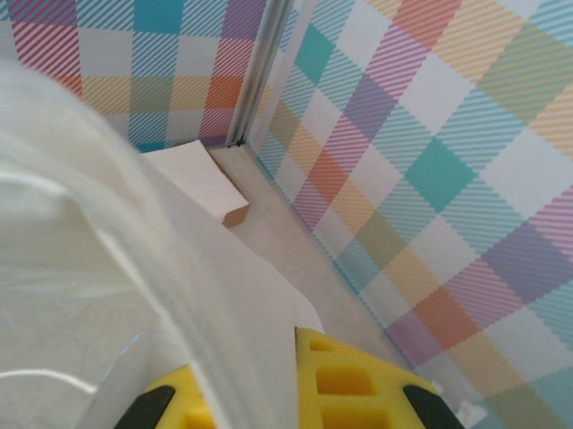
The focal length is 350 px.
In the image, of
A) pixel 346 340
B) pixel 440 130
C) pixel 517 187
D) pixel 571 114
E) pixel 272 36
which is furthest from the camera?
pixel 272 36

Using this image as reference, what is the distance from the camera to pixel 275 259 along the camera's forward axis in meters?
0.716

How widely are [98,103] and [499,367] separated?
0.843 meters

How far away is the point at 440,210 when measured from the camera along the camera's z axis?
0.562 m

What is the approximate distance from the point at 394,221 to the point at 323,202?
180mm

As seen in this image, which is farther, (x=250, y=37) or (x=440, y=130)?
(x=250, y=37)

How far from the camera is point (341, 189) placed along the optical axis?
72.3 cm

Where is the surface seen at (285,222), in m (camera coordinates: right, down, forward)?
(0.006, 0.014, 0.793)

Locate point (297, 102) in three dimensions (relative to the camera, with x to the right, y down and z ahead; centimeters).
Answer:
(3.4, -24.8, 76.8)

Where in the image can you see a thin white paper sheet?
[133,268]

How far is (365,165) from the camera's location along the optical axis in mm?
661

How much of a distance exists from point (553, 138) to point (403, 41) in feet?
0.853

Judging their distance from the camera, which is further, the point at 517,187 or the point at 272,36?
the point at 272,36

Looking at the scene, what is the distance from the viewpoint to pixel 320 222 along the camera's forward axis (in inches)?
31.36

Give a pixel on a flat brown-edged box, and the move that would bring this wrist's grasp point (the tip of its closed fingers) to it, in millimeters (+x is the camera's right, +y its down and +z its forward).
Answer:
(202, 178), offset (-162, -111, 618)

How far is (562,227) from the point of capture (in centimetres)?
43.9

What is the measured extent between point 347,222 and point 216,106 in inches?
16.79

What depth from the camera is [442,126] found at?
0.530 metres

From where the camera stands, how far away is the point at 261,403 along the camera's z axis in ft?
0.190
